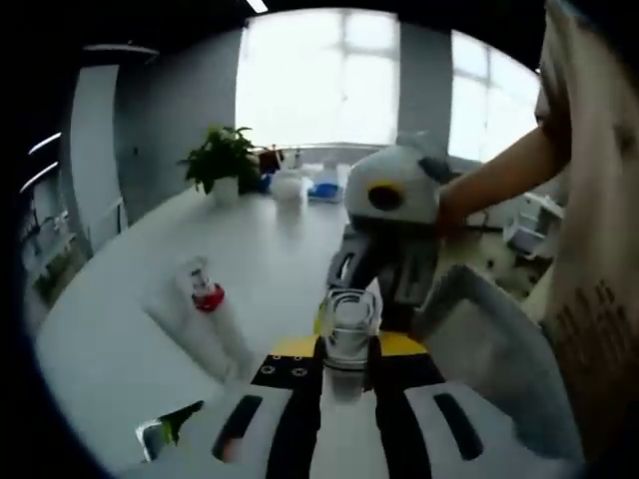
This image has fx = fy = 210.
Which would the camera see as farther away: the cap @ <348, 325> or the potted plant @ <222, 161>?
the potted plant
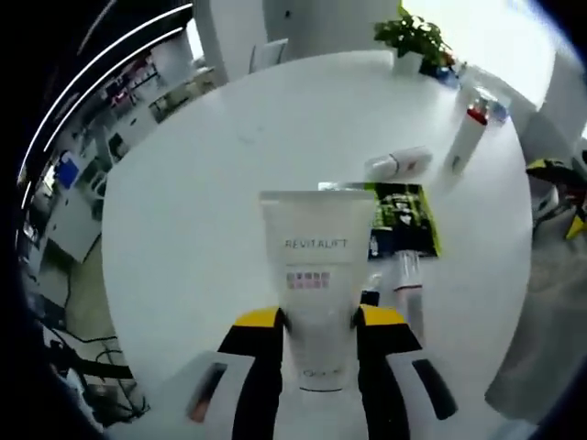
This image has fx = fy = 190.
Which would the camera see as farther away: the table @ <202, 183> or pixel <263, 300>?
the table @ <202, 183>
